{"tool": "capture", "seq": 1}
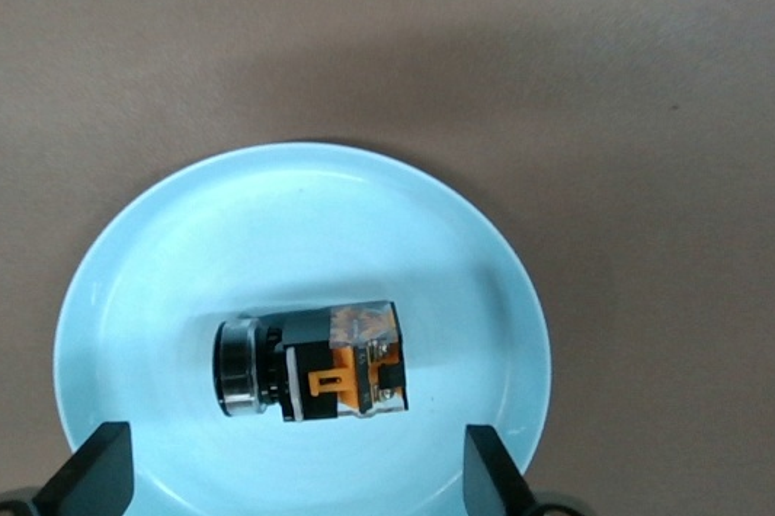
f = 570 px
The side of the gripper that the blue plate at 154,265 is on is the left.
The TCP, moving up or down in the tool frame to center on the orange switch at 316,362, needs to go 2 centimeters up.
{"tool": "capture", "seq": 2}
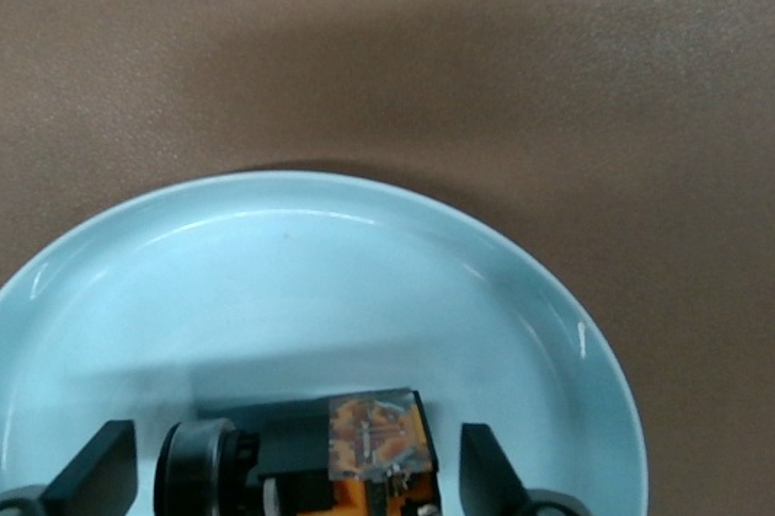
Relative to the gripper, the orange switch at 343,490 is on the right.
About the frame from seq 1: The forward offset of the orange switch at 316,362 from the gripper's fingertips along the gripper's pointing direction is 3 centimeters.
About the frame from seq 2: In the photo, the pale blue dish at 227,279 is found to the left of the gripper.
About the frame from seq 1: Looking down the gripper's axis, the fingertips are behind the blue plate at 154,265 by 5 centimeters.
